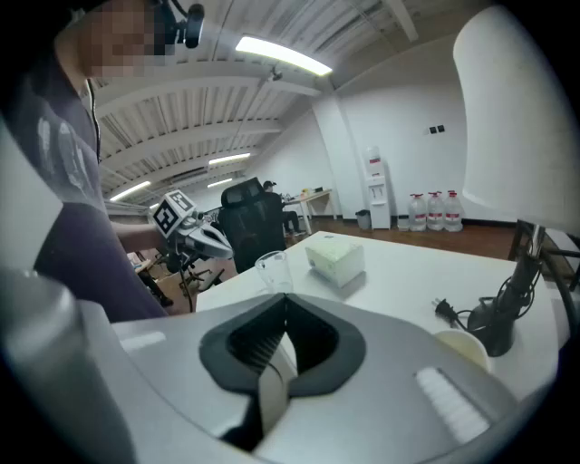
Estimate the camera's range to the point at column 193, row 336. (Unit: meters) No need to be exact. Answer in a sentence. In camera coordinates, the point at column 193, row 336 has a depth of 0.04 m.
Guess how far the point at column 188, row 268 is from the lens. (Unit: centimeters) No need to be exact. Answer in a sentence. Seen from the camera, the point at column 188, row 268 lies at a depth of 211 cm.
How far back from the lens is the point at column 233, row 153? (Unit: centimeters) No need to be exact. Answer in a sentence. In this image, the depth of the point at column 233, row 153 is roughly 425 cm.
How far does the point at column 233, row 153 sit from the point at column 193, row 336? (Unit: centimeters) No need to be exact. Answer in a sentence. Measured point to point, the point at column 193, row 336 and the point at column 233, row 153 are 529 cm apart.
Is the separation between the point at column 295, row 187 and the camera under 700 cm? Yes
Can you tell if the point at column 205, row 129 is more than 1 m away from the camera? Yes
